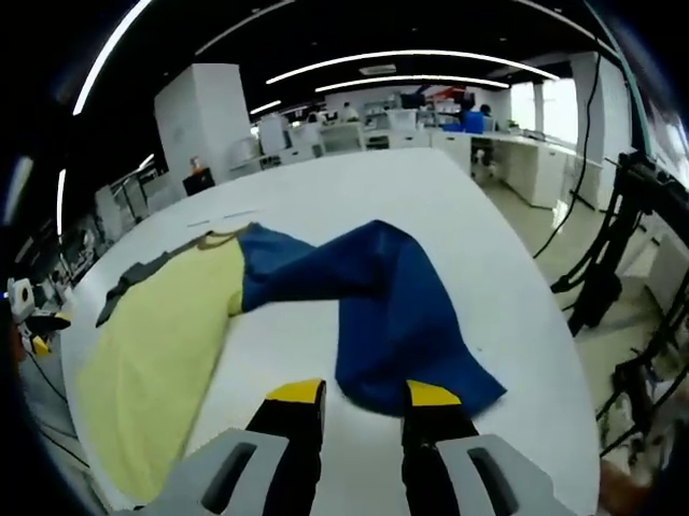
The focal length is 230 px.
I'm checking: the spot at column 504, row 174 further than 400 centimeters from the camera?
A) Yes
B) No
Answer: B
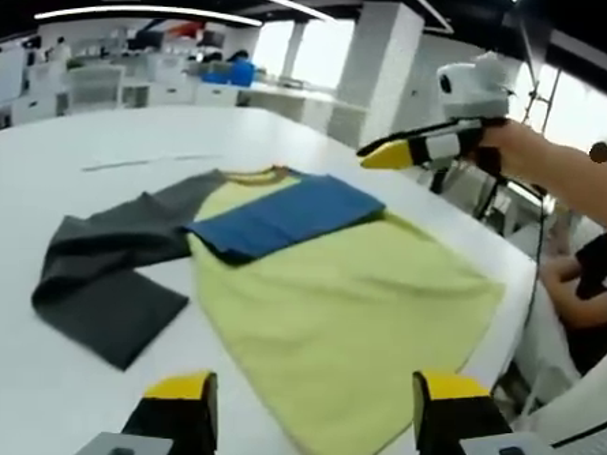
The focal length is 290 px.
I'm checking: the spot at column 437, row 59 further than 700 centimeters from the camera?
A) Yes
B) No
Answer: B
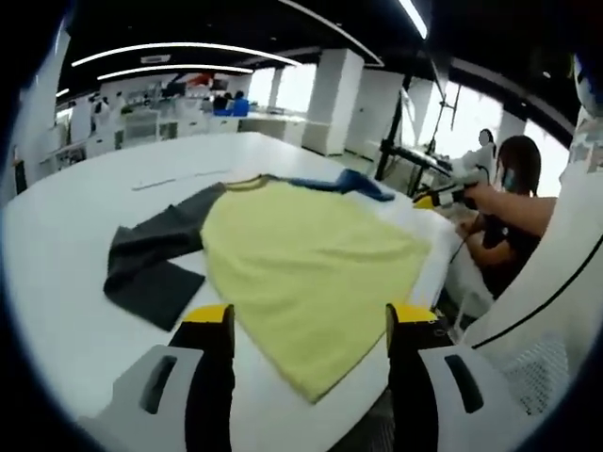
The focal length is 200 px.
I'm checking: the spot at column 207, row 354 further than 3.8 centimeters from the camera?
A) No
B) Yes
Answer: B
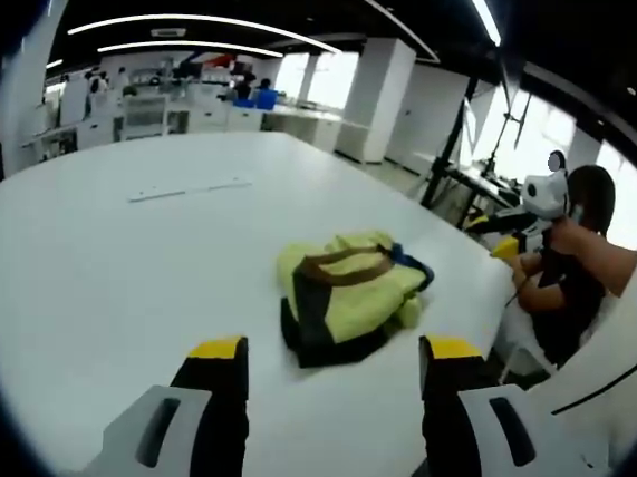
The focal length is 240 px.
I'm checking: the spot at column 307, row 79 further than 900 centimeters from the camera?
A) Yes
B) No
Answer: B
